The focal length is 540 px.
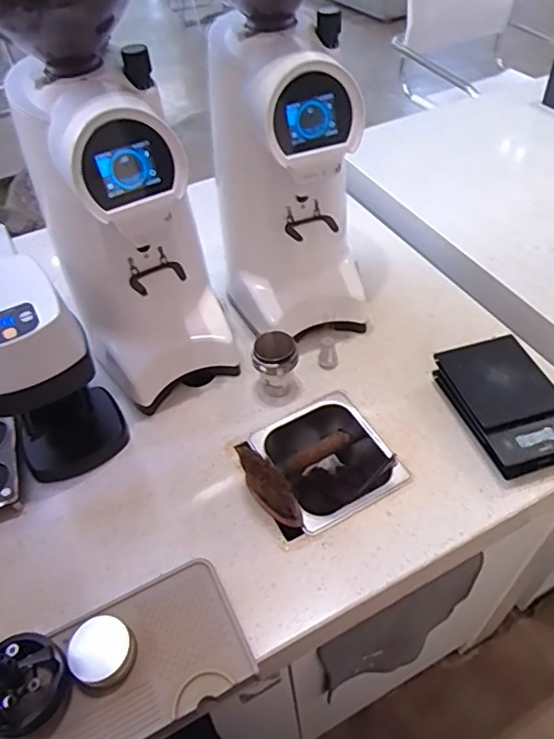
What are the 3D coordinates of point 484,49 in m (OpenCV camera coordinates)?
(0.737, -1.139, 1.932)

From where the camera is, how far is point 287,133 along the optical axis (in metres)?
0.623

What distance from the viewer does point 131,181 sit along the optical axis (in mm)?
587

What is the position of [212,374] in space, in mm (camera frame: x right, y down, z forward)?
(-97, 8, 814)

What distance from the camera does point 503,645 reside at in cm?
122.6

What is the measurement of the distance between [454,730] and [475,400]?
0.857 meters

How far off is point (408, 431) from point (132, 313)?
432 mm

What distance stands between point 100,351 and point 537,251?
0.771m

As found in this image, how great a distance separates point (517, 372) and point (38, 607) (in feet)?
2.128

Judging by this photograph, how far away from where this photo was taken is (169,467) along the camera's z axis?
28.38 inches

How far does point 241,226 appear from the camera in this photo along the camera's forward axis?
809mm

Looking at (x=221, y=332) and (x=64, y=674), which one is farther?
(x=221, y=332)

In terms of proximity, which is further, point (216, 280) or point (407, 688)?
point (407, 688)

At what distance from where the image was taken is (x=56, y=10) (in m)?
0.559

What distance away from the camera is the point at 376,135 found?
4.160 feet

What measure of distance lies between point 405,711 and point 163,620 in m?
0.826

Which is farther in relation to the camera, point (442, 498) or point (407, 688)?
point (407, 688)

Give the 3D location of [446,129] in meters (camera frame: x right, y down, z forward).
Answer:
(0.422, -0.597, 1.348)

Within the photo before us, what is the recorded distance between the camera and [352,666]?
0.802 m

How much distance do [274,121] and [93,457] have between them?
1.595 ft

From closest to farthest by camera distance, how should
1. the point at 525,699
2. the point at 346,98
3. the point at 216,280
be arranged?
1. the point at 346,98
2. the point at 216,280
3. the point at 525,699

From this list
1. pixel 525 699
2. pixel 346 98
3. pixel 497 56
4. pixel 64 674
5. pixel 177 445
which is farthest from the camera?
pixel 497 56

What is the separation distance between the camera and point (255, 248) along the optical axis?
0.819 metres
